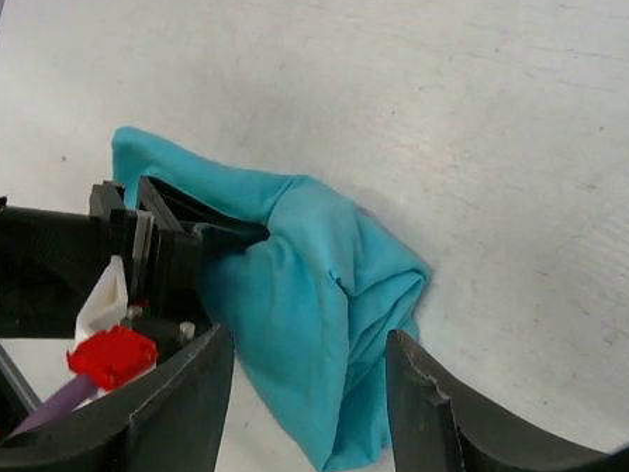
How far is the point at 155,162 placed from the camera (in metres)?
0.331

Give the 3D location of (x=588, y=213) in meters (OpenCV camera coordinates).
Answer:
(0.121, -0.010, 0.239)

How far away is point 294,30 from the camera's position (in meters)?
0.371

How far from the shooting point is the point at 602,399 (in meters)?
0.222

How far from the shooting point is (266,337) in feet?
0.890

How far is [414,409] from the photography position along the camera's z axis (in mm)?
100

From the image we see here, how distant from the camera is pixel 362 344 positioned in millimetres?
271

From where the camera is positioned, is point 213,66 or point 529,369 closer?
point 529,369

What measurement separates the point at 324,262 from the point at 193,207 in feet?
0.277

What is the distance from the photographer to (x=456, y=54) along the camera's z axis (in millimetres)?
294

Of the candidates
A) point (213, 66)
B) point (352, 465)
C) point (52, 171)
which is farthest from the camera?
point (52, 171)

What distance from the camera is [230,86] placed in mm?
403

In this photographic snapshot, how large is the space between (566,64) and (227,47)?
243 millimetres

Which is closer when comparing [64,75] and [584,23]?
[584,23]

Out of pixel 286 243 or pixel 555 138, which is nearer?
pixel 555 138

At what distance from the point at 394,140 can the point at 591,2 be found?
0.368ft

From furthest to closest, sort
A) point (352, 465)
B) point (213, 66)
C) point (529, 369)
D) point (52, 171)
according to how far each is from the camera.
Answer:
point (52, 171), point (213, 66), point (352, 465), point (529, 369)

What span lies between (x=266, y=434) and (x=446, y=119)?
212 millimetres

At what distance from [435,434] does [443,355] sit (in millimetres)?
198

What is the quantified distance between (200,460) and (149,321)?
10.3 centimetres

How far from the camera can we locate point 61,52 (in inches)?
22.62

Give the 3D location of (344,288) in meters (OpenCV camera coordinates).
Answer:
(0.014, 0.025, 0.262)

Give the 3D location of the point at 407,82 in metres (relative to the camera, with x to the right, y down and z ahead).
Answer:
(0.052, -0.084, 0.310)
